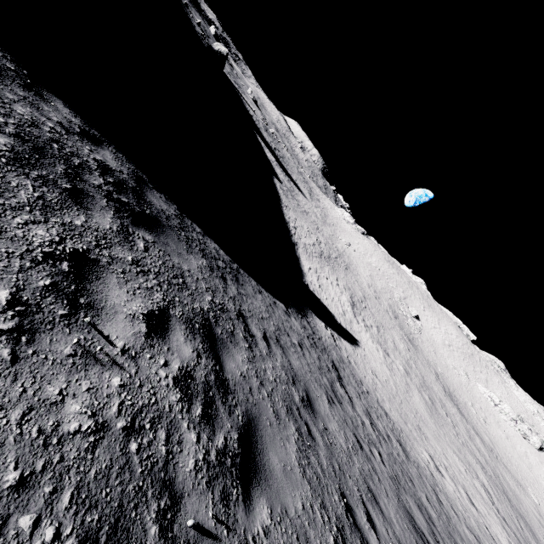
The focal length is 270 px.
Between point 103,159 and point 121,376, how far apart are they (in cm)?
439

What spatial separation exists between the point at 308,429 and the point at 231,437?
9.91 ft

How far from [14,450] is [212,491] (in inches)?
66.2

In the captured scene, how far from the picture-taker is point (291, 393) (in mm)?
6227

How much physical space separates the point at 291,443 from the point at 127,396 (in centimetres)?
323

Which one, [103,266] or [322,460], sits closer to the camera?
[103,266]

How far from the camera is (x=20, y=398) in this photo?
1.70m

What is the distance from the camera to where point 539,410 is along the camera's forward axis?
59.6 meters

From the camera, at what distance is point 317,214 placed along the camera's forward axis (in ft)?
218

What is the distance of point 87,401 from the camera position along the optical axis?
204 centimetres

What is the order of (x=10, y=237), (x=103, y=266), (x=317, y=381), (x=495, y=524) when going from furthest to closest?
1. (x=495, y=524)
2. (x=317, y=381)
3. (x=103, y=266)
4. (x=10, y=237)

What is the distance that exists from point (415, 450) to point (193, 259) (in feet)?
61.9

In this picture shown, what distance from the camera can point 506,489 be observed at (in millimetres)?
29750

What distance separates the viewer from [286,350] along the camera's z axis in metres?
8.40

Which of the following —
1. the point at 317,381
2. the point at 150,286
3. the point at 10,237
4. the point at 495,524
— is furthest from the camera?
the point at 495,524

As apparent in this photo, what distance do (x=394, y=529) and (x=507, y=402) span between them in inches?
2750

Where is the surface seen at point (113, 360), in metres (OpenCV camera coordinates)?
(-1.44, 0.80, 2.46)

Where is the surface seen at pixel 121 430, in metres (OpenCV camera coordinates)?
(-1.17, 1.24, 2.12)

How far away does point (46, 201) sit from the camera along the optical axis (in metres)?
3.02

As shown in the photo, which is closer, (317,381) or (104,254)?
(104,254)

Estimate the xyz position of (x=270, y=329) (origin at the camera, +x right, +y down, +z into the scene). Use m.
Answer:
(-0.04, 1.78, 8.45)

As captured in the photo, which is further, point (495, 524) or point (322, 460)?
point (495, 524)

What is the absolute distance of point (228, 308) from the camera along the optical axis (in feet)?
20.1
